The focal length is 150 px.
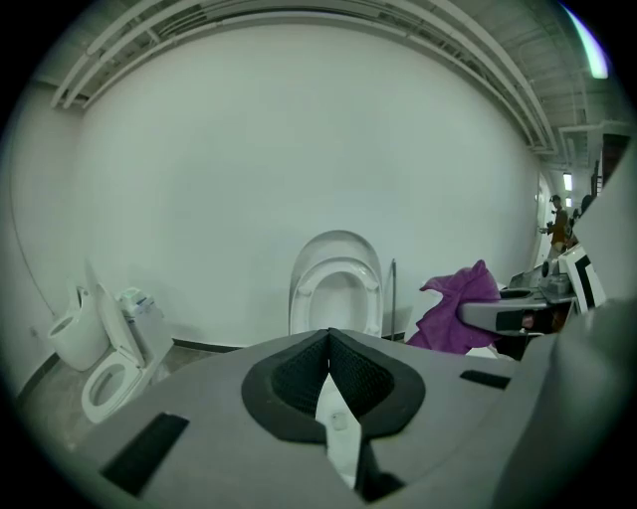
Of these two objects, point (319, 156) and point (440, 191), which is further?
point (440, 191)

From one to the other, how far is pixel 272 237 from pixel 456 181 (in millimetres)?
1401

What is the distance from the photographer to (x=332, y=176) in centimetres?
77.6

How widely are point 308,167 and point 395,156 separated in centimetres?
54.5

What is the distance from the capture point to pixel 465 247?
1.055 metres

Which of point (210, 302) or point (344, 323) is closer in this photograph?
point (344, 323)

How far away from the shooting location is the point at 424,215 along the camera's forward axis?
91.8cm

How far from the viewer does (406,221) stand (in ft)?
2.990

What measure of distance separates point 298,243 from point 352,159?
0.572m

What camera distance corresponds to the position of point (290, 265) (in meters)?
0.883

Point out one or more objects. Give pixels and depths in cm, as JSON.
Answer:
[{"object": "cloth", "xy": [453, 309], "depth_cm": 13.9}, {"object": "raised seat", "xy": [337, 289], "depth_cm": 60.2}]

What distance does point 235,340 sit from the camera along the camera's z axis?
0.976 meters

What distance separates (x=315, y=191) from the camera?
0.787 metres

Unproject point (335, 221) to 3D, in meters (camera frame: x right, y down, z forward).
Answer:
(0.065, -0.193, 0.850)

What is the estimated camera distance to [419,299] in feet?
2.450

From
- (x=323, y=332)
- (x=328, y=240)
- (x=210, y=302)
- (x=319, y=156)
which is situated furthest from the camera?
(x=210, y=302)

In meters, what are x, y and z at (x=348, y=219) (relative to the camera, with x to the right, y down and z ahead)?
(0.141, -0.208, 0.857)

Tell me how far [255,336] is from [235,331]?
155mm
